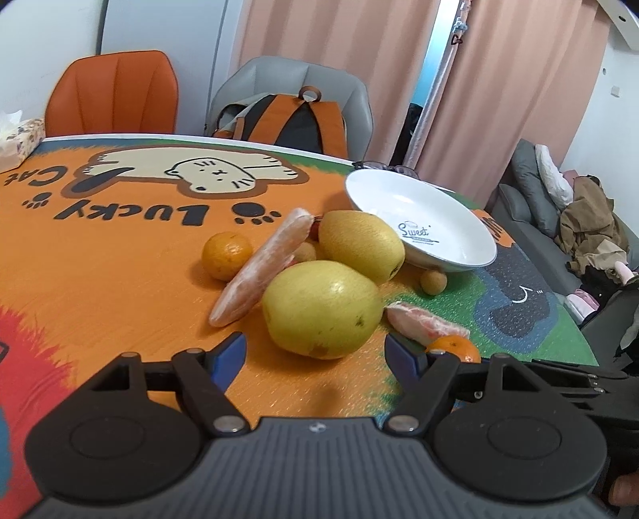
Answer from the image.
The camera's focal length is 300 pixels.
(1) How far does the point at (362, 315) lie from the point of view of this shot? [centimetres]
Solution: 17.1 centimetres
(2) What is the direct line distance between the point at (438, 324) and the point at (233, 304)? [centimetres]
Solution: 14.9 centimetres
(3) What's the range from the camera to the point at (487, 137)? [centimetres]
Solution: 152.6 centimetres
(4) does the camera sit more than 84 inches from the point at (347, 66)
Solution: no
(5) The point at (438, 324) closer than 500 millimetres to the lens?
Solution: yes
